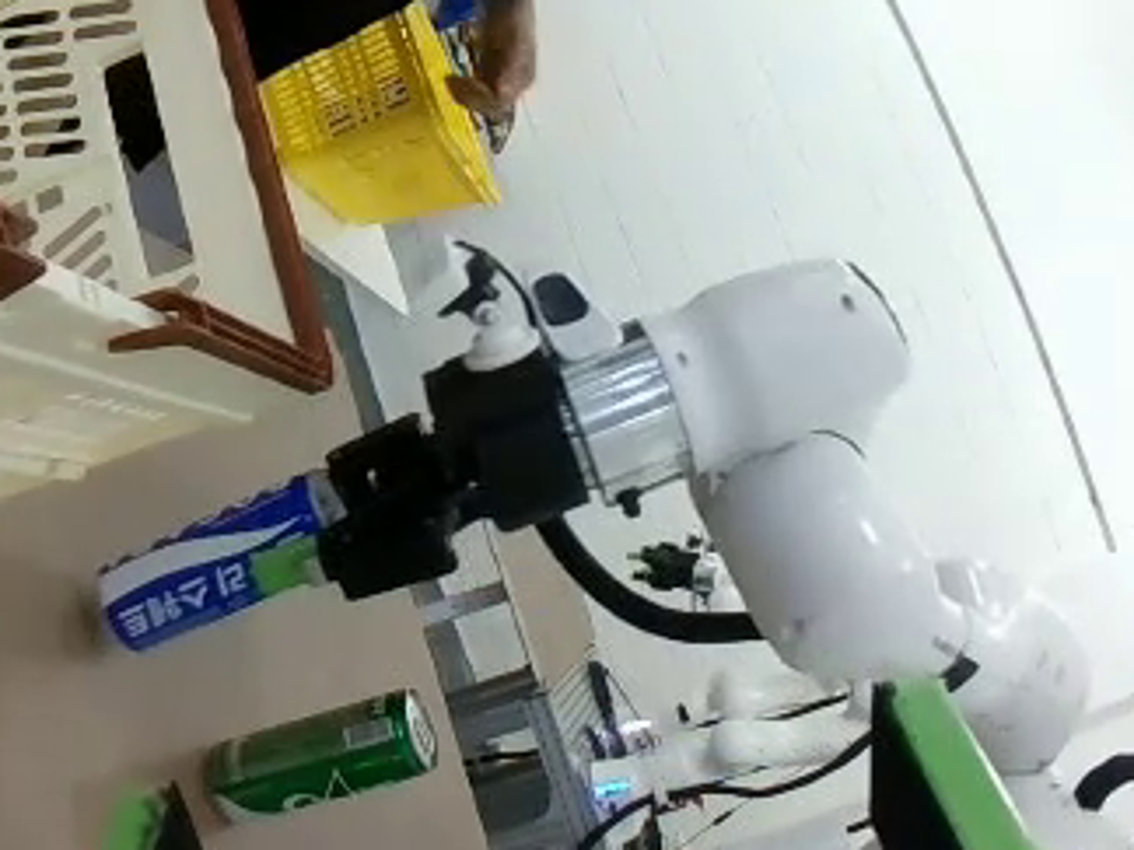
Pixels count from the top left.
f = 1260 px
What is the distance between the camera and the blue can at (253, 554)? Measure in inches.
approx. 24.1in
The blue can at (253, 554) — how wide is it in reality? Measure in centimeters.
approx. 4.5cm
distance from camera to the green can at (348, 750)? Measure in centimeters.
approx. 68.9cm
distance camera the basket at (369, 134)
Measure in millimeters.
approx. 1559mm
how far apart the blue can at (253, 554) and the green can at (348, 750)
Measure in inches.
approx. 5.9in
